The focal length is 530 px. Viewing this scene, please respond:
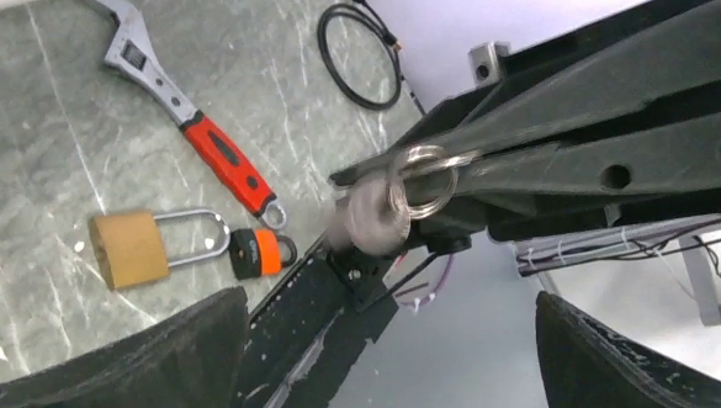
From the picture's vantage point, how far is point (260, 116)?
1.901 feet

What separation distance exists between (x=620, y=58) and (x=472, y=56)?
0.231ft

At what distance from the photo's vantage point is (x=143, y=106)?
0.485 metres

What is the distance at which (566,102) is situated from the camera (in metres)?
0.151

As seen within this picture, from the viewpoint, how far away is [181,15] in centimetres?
54.5

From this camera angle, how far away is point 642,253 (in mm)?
770

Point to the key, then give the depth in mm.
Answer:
(374,218), 151 mm

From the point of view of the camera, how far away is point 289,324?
52.2 cm

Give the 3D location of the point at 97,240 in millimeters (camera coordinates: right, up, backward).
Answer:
(-194, -28, -413)

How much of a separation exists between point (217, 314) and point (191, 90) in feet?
1.431

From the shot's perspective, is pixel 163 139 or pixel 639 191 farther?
pixel 163 139

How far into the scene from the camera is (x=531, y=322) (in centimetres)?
87.5

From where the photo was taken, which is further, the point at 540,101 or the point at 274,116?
the point at 274,116

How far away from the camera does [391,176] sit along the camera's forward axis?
14.7 centimetres

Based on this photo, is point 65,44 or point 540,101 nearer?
point 540,101

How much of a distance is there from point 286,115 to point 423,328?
0.307 meters

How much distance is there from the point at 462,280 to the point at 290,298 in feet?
1.042

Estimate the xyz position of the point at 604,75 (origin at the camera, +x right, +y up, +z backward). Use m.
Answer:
(0.070, 0.037, -0.149)
